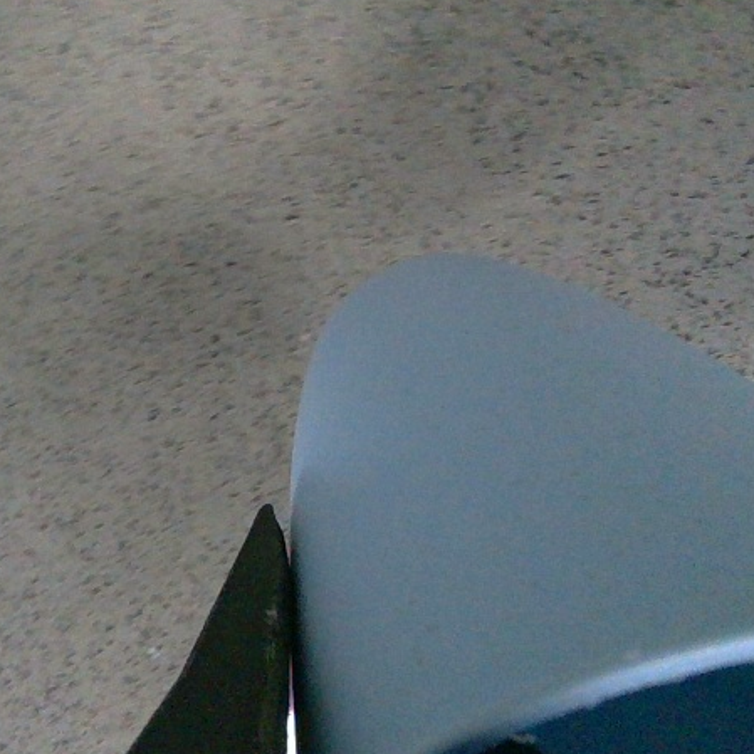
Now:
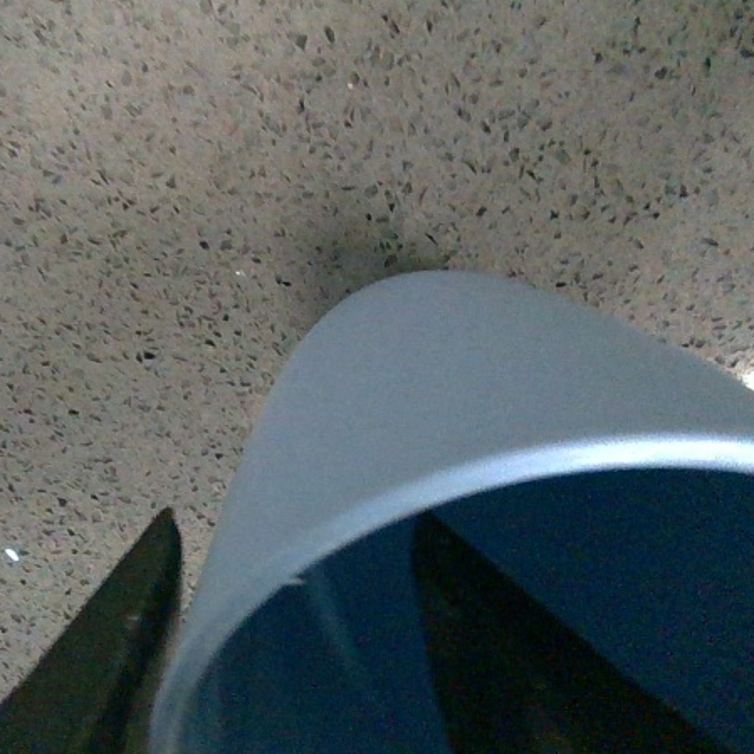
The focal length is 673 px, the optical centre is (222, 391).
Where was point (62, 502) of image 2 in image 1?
[218, 340]
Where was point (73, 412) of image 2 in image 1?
[231, 264]
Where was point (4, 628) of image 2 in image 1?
[160, 452]
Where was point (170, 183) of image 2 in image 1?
[318, 87]
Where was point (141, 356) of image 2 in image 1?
[289, 218]
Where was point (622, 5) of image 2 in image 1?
out of view
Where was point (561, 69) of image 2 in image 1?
[606, 0]
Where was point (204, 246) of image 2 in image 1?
[341, 132]
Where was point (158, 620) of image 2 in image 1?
on the gripper
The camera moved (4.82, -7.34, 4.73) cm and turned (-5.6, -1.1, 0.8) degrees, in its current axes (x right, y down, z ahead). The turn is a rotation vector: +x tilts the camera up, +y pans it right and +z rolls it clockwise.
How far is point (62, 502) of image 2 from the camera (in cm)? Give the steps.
Match in image 1: (218, 340)
Lens distortion: small
Without the rotation = (218, 340) rotated by (5.6, 1.1, -0.8) degrees = (230, 273)
Disparity in y = 273 - 502 = -229 px
Pixels from centre = 273 - 391 = -118 px
Depth = (focal length * move down - pixels from centre * move ahead) / disparity = (673 * (-7.34) - (-118) * 4.73) / (-229) = (-4939.82 - (-558.14)) / (-229) = -4381.68 / (-229) = 19.1 cm
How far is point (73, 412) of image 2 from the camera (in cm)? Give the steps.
Match in image 1: (231, 264)
Lens distortion: small
Without the rotation = (231, 264) rotated by (5.6, 1.1, -0.8) degrees = (242, 194)
Disparity in y = 194 - 412 = -218 px
Pixels from centre = 194 - 391 = -197 px
Depth = (focal length * move down - pixels from centre * move ahead) / disparity = (673 * (-7.34) - (-197) * 4.73) / (-218) = (-4939.82 - (-931.81)) / (-218) = -4008.01 / (-218) = 18.4 cm
